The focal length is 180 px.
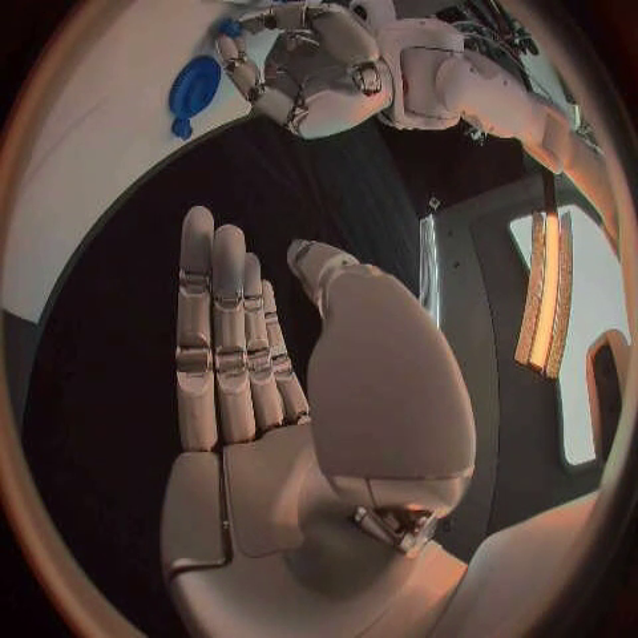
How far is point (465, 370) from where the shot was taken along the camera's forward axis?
52.81 inches

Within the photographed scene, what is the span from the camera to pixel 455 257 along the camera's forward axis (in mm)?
1842

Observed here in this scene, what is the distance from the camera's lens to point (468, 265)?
5.427 ft

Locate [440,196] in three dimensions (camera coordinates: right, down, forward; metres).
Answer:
(1.911, -1.480, 2.104)

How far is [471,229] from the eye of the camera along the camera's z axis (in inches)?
68.14

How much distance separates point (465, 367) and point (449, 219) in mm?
1781

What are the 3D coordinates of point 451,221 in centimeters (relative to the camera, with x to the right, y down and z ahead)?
(198.7, -112.4, 203.6)

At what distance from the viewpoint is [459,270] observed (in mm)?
1746

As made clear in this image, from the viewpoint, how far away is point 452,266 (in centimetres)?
184.1

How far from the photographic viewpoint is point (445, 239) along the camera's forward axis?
80.15 inches

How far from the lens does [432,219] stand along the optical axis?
2340 millimetres

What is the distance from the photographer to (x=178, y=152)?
0.507 ft

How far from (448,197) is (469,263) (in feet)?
3.418

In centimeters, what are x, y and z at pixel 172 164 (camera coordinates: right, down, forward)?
(-19.1, -16.5, 16.1)
